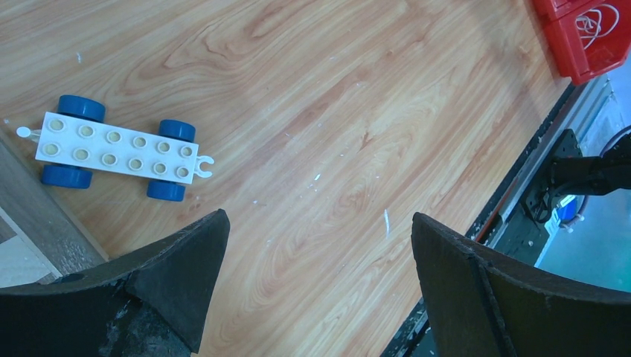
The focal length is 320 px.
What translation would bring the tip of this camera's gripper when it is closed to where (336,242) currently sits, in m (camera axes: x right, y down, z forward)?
(0.018, 0.048, 0.195)

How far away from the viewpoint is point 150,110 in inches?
10.19

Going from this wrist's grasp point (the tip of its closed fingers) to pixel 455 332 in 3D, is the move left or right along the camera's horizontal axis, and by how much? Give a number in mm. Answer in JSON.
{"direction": "right", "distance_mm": 44}

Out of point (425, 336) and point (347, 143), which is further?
point (425, 336)

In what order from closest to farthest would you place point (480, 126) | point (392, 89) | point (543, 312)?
point (543, 312), point (392, 89), point (480, 126)

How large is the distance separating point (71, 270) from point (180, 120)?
0.13 meters

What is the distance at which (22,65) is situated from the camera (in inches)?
8.70

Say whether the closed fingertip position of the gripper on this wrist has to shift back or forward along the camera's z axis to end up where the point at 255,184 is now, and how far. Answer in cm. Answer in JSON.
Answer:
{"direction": "forward", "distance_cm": 15.2}

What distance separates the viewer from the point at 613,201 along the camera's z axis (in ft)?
2.20

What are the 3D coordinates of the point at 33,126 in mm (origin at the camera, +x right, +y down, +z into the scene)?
(-202, -39, 223)

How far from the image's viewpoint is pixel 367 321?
36.4 cm

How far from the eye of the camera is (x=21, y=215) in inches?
7.92

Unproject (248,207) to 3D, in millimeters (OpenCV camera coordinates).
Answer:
(-68, 24, 298)

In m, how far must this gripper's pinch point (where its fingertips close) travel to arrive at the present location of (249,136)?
0.17

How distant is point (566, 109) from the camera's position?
590 mm

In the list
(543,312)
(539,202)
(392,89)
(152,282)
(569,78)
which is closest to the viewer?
(543,312)

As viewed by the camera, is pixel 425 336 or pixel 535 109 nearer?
pixel 425 336

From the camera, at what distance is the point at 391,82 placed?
383mm

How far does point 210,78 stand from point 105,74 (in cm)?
7.9

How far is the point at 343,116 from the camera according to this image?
0.35 m

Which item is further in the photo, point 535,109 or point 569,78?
point 569,78

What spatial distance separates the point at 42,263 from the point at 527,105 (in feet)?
2.09

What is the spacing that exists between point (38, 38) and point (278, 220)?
0.23 metres

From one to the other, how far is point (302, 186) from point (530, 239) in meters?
0.41

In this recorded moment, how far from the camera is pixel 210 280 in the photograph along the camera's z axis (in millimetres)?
126

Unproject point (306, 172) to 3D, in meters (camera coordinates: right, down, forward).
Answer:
(-0.015, -0.009, 0.328)

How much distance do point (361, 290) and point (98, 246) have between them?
0.835 ft
